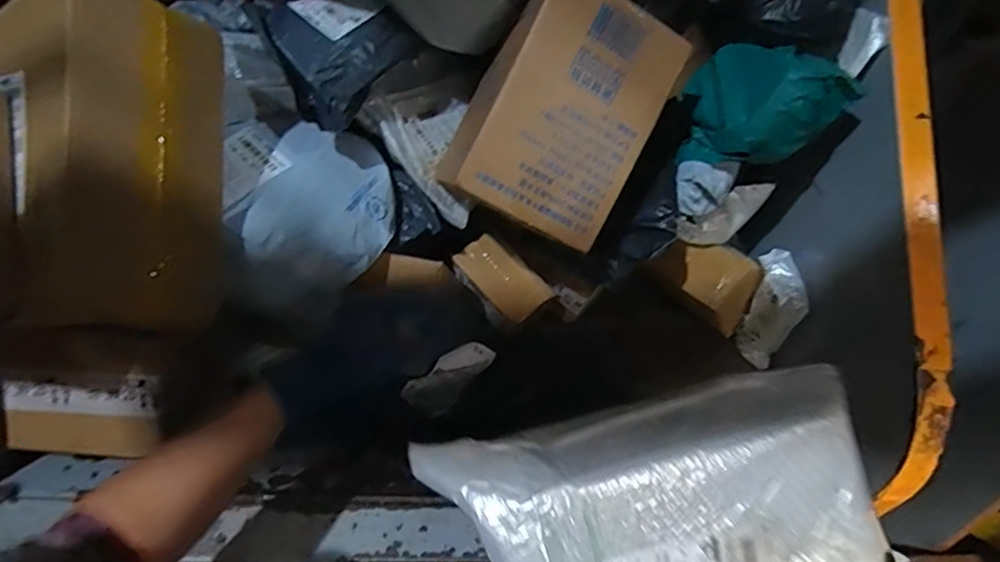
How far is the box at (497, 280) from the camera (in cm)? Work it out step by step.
Endpoints: (472, 242), (531, 316)
Actual size ≈ 14.0 cm
Apparent size = sqrt((531 - 472)^2 + (316 - 242)^2) = 95 px
Focal length ≈ 570 px
Depth = focal length * actual size / apparent size = 570 * 14.0 / 95 = 84.0 cm
